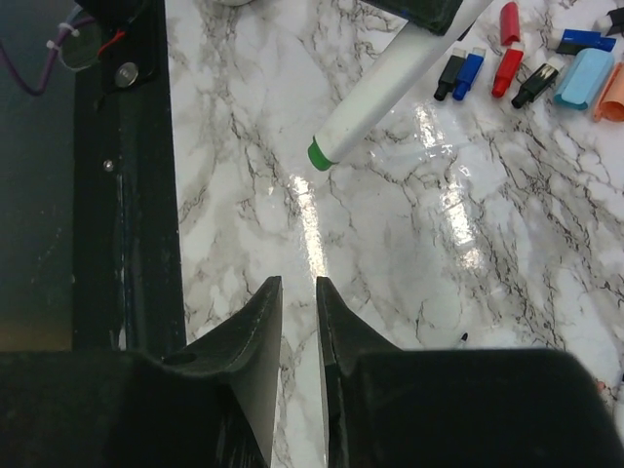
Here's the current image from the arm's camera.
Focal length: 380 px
[request] Range to pixel (19, 72)?
[a] 76 cm
[b] 47 cm
[reply] [b] 47 cm
[request] Which is at a greater distance from the camera, pixel (109, 126) or pixel (177, 296)?
[a] pixel (177, 296)
[b] pixel (109, 126)
[reply] [b] pixel (109, 126)
[request] How far from the camera would you say pixel (265, 37) is?
[a] 364 cm
[b] 79 cm
[c] 37 cm
[d] 169 cm
[reply] [c] 37 cm
[request] Depth of pixel (191, 25) from the viewer?
[a] 397 cm
[b] 40 cm
[c] 86 cm
[d] 185 cm
[reply] [b] 40 cm
[request] need distance pixel (191, 25) to pixel (265, 37)
[a] 29 cm
[b] 17 cm
[c] 10 cm
[reply] [c] 10 cm
[request] Compute the norm of the vector from pixel (19, 72) to pixel (210, 36).
[a] 10 cm
[b] 16 cm
[c] 27 cm
[reply] [c] 27 cm
